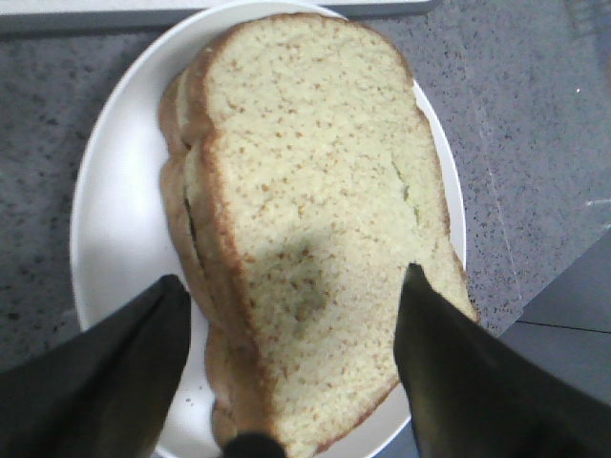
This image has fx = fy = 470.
Input: What's the depth to the spot at <26, 337>, in inches? Round it. Reply in plain English.
Output: Measured from the camera, the spot at <26, 337> is 5 in away.
Input: What distance separates the spot at <397, 69> from the camera, in inches? Round it. Reply in plain English.
Output: Looking through the camera, the spot at <397, 69> is about 7 in away.
Input: Looking at this photo, what's the depth of the spot at <589, 204>, in inches? Round it. Reply in plain English.
Output: The estimated depth of the spot at <589, 204> from the camera is 15 in.
Input: Work out how far the spot at <416, 410> is from the camera's viewpoint. In inches, please. Round it. Reply in plain English.
Output: The depth of the spot at <416, 410> is 4 in.
Input: Taking the spot at <63, 362> as the reference, how far behind it is the spot at <510, 153> in depth, in inches? Round it. Reply in plain English.
Output: The spot at <510, 153> is more remote from the camera than the spot at <63, 362> by 9 in.
